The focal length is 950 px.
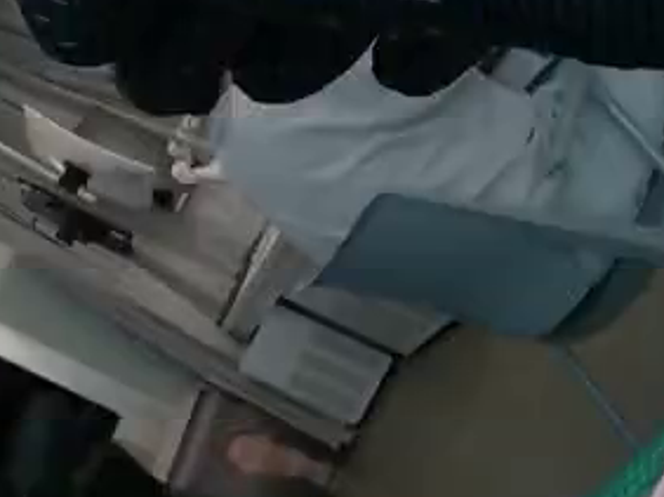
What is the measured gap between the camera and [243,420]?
13.141 feet

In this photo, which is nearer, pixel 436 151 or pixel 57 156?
pixel 436 151

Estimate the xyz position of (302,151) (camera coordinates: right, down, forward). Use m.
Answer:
(-0.043, -0.133, 1.312)

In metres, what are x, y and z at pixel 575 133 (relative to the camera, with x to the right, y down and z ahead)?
(0.320, -0.157, 1.335)

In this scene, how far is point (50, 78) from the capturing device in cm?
448.5

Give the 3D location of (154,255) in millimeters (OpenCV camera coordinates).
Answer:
(-782, 32, 4113)

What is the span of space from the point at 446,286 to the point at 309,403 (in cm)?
254.2

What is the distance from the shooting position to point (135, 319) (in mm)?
4043

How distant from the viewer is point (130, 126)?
14.554 ft

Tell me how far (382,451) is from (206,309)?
0.999 metres

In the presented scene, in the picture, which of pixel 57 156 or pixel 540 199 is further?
pixel 57 156

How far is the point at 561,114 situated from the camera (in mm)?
1329

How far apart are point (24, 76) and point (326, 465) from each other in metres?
2.321

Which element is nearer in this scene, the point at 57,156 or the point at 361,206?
the point at 361,206

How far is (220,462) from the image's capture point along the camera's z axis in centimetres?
392.4

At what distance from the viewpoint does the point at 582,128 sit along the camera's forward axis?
133.9cm

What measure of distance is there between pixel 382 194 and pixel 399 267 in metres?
0.159

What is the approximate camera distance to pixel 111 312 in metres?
4.099

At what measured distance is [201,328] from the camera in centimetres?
404.8

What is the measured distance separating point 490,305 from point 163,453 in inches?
113.25

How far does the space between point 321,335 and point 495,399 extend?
115.0 centimetres
